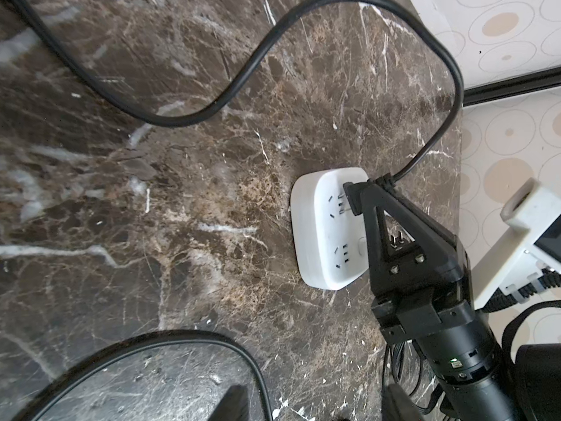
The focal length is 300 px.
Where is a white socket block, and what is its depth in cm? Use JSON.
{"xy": [330, 237], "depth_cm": 24.9}
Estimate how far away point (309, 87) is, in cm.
26.7
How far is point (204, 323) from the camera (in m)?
0.19
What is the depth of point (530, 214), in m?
0.19
